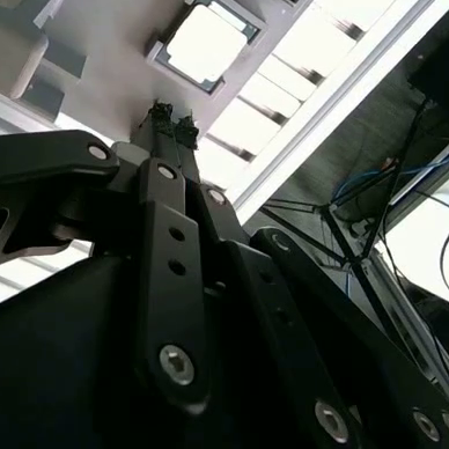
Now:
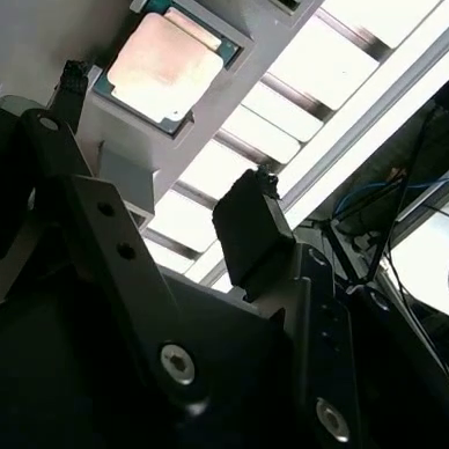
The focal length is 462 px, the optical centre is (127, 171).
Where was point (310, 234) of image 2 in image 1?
[310, 219]
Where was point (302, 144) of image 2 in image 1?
[301, 102]
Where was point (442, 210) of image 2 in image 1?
[433, 195]
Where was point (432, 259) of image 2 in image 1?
[424, 243]
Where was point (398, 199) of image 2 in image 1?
[391, 185]
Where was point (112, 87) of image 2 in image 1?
[169, 56]
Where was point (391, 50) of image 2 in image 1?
[364, 32]
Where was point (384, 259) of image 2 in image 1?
[380, 242]
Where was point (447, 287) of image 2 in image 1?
[439, 270]
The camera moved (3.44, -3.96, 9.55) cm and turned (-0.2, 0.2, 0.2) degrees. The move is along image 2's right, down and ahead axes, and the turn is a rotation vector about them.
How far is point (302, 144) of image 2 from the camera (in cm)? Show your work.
In image 1: (301, 102)
Lens distortion: small
Without the rotation = (301, 102) rotated by (0.2, -0.2, -0.2) degrees = (299, 100)
Disparity in y = 100 − 144 = -44 px
Pixels from centre = 100 − 171 = -71 px
Depth = (focal length × move down − pixels from centre × move ahead) / disparity = (462 × (-3.96) − (-71) × 9.55) / (-44) = (-1829.52 − (-678.05)) / (-44) = -1151.47 / (-44) = 26.2 cm
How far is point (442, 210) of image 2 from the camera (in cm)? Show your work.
In image 1: (433, 195)
Lens distortion: too large to triangulate
Estimated depth ≈ 114.8 cm
